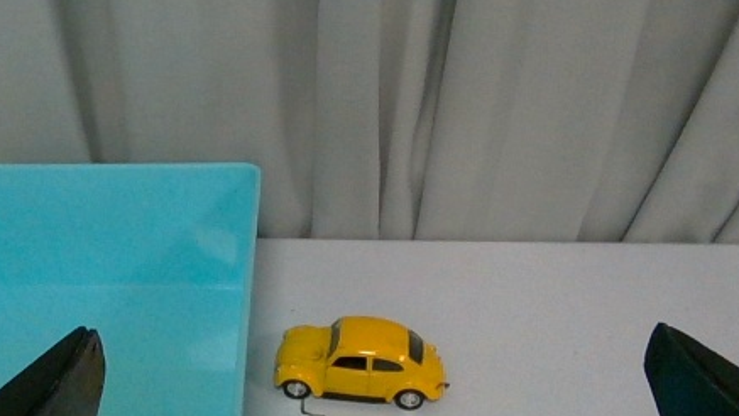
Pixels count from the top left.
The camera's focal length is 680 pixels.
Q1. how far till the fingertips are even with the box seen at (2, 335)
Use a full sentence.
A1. The forward offset of the box seen at (2, 335) from the gripper's fingertips along the gripper's pointing direction is 10.7 inches.

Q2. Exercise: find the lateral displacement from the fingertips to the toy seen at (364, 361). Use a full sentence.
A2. The lateral move that lines the hand up with the toy seen at (364, 361) is 1.1 inches right.

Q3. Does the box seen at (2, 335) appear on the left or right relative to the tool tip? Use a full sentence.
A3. To grasp the box seen at (2, 335), the jaws have to slide left.

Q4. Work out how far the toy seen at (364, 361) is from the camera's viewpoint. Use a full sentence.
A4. The depth at the toy seen at (364, 361) is 15.5 inches.

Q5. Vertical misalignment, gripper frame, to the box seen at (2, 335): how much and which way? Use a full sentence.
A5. The TCP, moving up or down in the tool frame to center on the box seen at (2, 335), needs to go 9.7 inches down.

